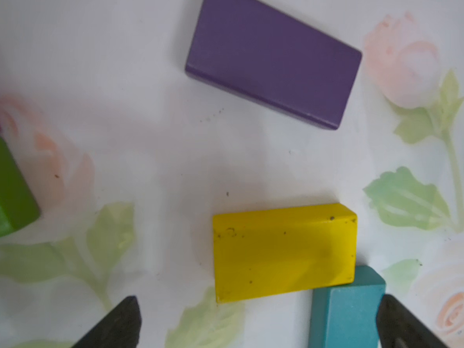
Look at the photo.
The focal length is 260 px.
> The yellow block near 285,253, left or right of the fingertips, and how much in m? No need to be exact.
0.01 to the right
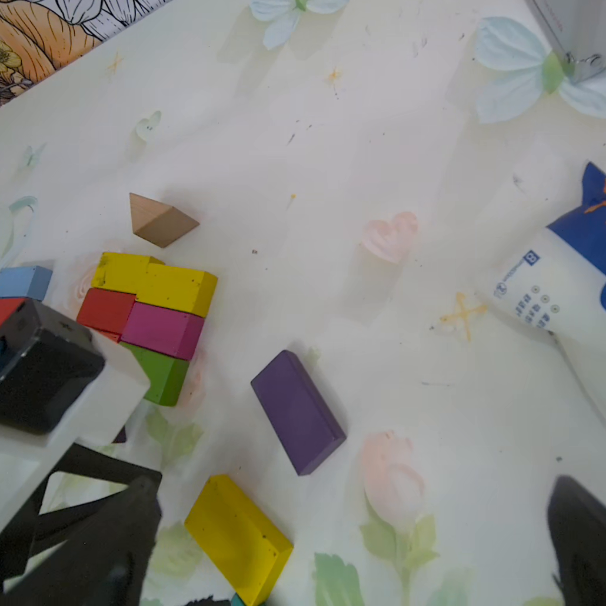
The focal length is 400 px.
> The assembly near 152,315, left or right of the fingertips, and how much in m? No need to be exact.
0.15 to the left
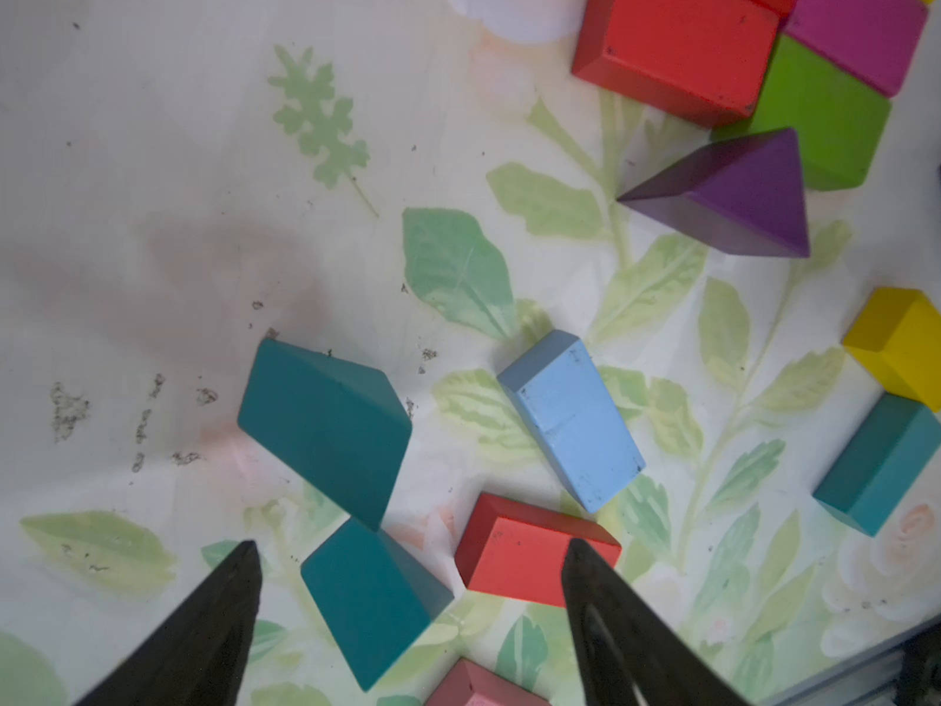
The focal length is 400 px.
> The teal triangle near 321,421, left or right of the fingertips, and how much in m? No need to be exact.
0.03 to the left
